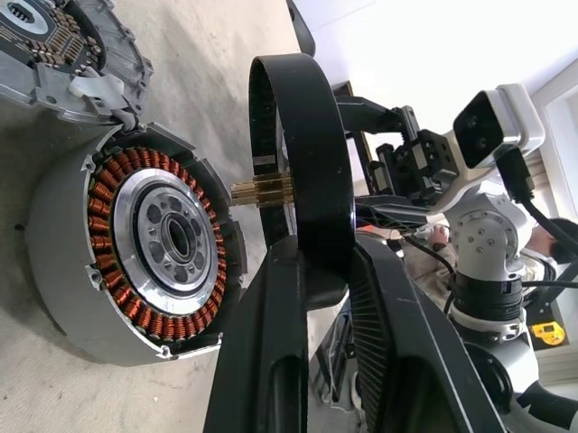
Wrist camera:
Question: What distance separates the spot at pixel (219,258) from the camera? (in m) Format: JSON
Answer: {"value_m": 0.174}

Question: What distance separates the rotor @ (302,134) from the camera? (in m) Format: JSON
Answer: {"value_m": 0.086}

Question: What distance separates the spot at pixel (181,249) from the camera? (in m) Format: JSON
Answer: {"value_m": 0.150}

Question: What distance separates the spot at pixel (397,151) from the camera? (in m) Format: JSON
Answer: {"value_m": 0.258}

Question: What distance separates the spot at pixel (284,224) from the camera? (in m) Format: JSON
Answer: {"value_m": 0.200}

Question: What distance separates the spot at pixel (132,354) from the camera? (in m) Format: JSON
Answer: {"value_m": 0.118}

